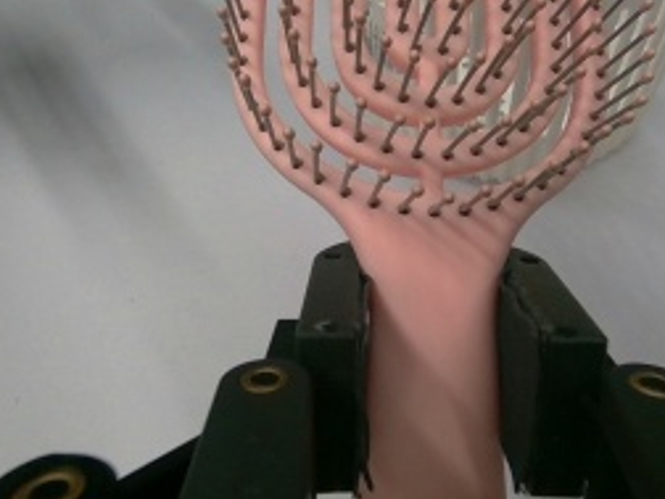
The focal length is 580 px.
The camera sees point (529, 204) at a depth of 8.2 centimeters.
The actual distance between point (267, 405) and point (273, 426) is close to 0.4 centimeters.
In this image, the depth of point (436, 225) is roughly 7.9 centimeters.
Point (112, 402) appears at a camera distance of 20.6 centimeters.
Measured point to point, point (529, 204) and point (436, 225) are 1.5 centimeters apart.
Looking through the camera, point (544, 373) is about 6.8 centimeters away.
Relative to the camera, point (460, 146) sits at a depth of 8.0 centimeters.
The distance of point (112, 402) from point (544, 373) is about 17.6 centimeters.
